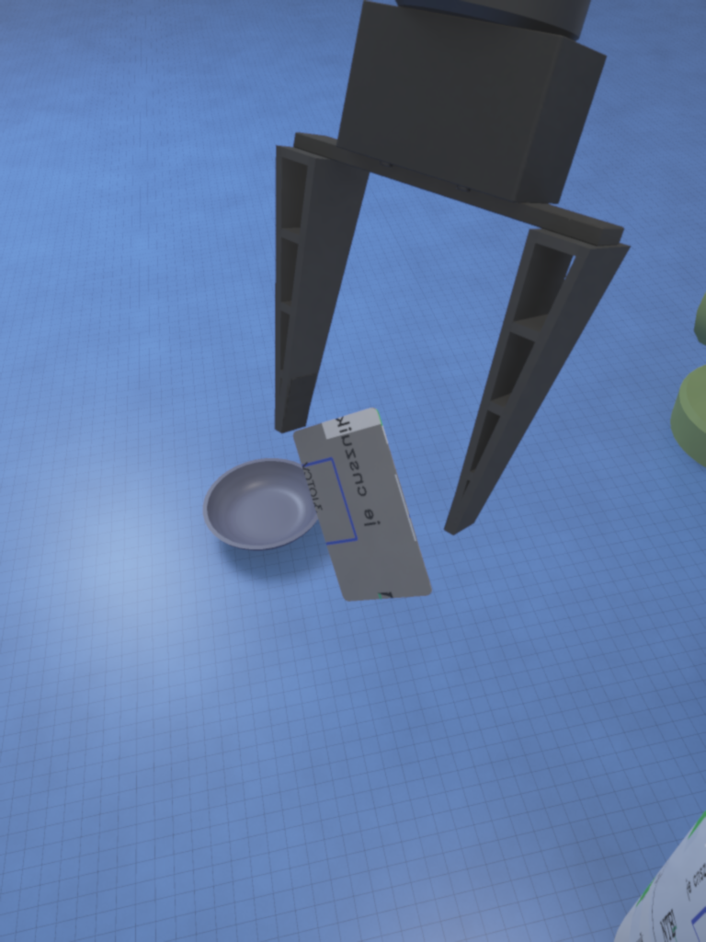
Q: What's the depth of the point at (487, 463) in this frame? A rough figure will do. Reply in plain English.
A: 11 inches or so.
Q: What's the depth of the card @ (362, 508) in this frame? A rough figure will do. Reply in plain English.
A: 13 inches or so.
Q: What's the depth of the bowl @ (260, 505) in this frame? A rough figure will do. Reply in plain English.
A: 21 inches or so.
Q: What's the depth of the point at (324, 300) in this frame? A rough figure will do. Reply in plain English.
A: 13 inches or so.
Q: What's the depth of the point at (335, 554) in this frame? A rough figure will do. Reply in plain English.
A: 14 inches or so.
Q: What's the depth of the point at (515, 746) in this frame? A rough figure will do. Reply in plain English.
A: 16 inches or so.
